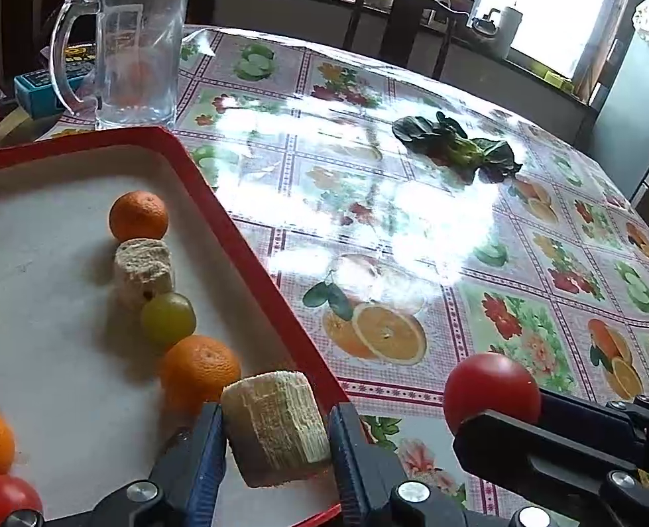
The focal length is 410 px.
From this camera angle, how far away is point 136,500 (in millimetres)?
66

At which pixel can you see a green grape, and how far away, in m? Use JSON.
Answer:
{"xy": [167, 316], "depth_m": 0.177}

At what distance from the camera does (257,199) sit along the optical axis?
30.7 centimetres

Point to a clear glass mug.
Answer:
[130, 52]

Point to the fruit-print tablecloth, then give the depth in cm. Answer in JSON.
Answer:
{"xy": [528, 286], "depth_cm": 33.1}

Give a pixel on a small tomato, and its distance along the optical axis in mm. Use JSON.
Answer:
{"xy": [2, 503], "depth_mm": 86}

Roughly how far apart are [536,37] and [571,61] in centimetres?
22.6

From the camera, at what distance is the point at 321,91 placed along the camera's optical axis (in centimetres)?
49.0

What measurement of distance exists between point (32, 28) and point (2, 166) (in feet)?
5.38

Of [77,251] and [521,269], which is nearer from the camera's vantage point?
[77,251]

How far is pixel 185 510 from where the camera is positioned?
0.07 m

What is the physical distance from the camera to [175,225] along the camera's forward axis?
10.08 inches

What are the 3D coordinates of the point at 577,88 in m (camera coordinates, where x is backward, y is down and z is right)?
(-1.592, -0.883, 1.258)

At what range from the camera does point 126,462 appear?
139 millimetres

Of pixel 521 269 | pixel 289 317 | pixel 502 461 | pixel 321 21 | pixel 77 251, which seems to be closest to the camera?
pixel 502 461

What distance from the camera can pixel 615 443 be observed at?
101 mm

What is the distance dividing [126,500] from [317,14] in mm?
1704

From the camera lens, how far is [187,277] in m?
0.23

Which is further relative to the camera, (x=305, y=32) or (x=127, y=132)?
(x=305, y=32)

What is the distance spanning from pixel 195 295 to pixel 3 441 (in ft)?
0.42

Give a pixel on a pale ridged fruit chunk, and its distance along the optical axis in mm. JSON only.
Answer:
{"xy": [274, 438], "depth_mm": 100}

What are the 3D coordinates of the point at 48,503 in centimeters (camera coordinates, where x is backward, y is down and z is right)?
(-11.2, 9.3, -10.7)
